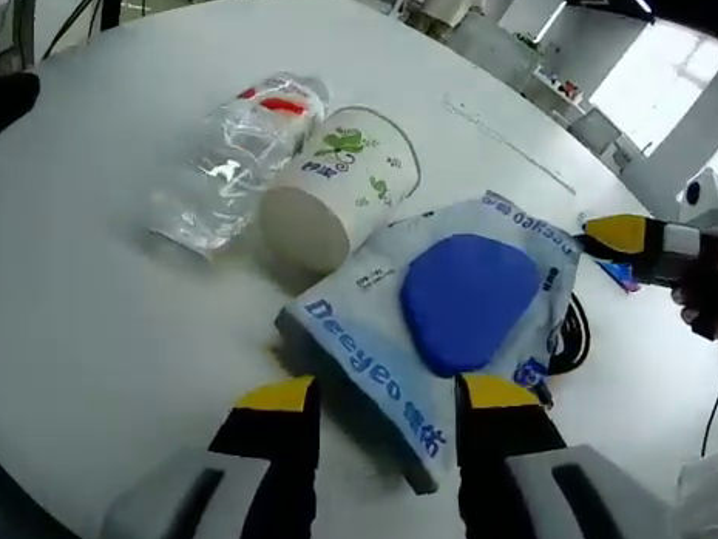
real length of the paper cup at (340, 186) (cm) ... 10.2
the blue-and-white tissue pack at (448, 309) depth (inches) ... 6.8
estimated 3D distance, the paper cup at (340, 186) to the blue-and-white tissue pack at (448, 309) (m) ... 0.087
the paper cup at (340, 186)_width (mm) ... 53
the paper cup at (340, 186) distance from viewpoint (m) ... 0.148
